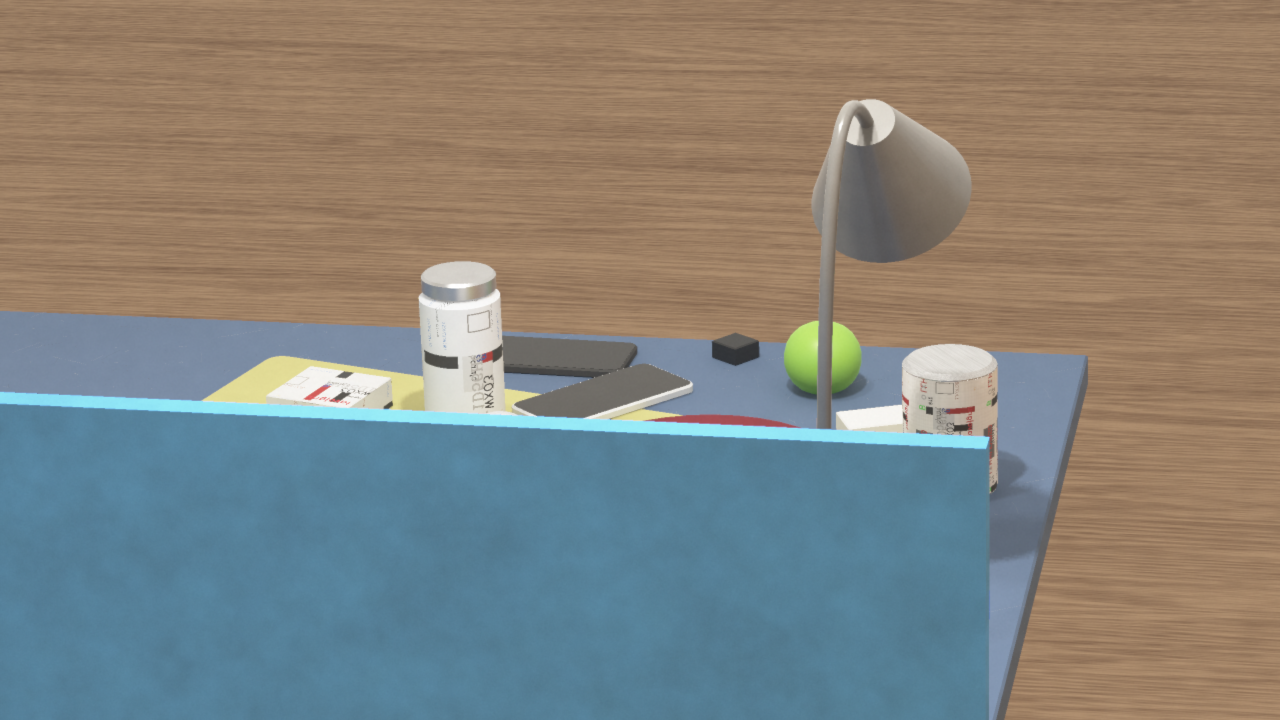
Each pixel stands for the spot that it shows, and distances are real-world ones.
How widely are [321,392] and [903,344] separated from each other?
8.365 feet

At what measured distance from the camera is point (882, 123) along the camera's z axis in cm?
263.0

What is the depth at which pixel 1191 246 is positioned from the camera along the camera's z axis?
19.586 feet

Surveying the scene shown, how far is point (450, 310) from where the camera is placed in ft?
9.93

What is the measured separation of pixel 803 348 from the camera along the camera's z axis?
313.6cm

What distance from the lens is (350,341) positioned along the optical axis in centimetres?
332.3

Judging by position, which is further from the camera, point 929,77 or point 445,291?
point 929,77

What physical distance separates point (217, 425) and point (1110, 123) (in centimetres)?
431.1

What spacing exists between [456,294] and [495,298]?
37mm

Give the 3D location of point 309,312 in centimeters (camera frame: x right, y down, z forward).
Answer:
(-51.1, -7.3, 581.0)

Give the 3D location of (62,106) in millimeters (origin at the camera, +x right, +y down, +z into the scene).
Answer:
(-1059, -465, 6896)

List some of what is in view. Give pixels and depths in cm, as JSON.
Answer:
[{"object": "jar", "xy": [461, 339], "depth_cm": 303.4}]

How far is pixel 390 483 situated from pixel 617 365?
31.33 inches

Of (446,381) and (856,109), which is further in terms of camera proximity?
(446,381)

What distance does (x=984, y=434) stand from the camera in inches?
114.89

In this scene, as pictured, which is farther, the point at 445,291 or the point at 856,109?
the point at 445,291

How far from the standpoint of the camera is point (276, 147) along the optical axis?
6.62 metres

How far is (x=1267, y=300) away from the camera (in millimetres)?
5725
